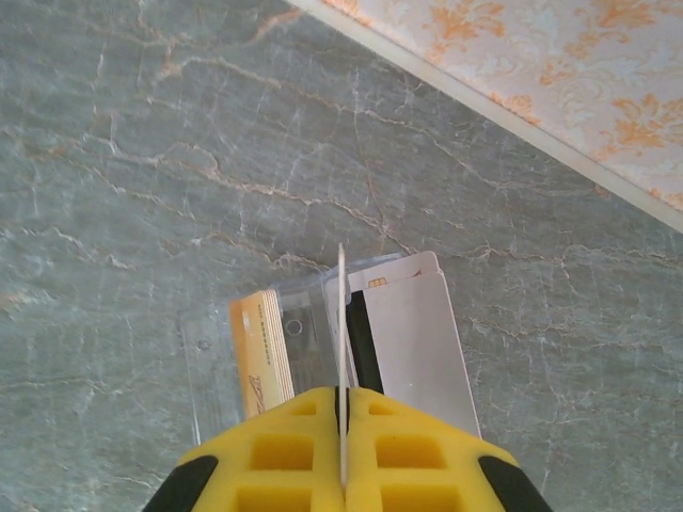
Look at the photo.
camera-to-spot at pixel (22, 152) distance: 9.2 inches
the spot at pixel (162, 211) z-depth: 9.5 inches
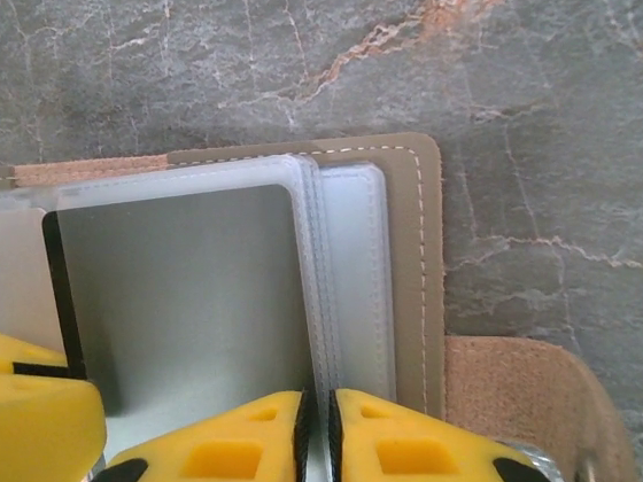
camera-to-spot at pixel (411, 278) distance: 3.5 inches
the spot at pixel (235, 317) z-depth: 3.6 inches
